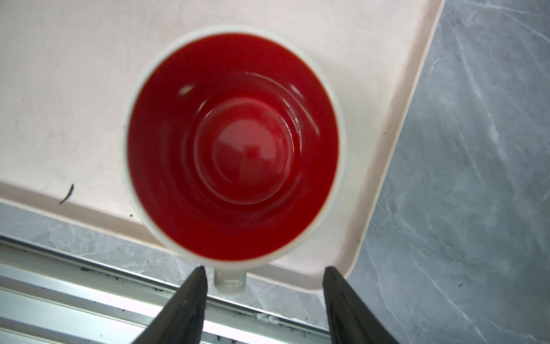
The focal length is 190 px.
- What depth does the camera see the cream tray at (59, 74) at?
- About 13.8 cm.
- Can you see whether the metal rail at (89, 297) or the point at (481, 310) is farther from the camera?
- The point at (481, 310).
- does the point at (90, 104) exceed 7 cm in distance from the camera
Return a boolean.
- True
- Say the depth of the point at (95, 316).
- About 15.2 cm.
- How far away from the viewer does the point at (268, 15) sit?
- About 14.9 cm.
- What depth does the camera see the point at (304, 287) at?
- About 15.9 cm.
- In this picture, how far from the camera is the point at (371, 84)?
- About 15.9 cm.
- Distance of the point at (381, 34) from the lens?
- About 15.7 cm.
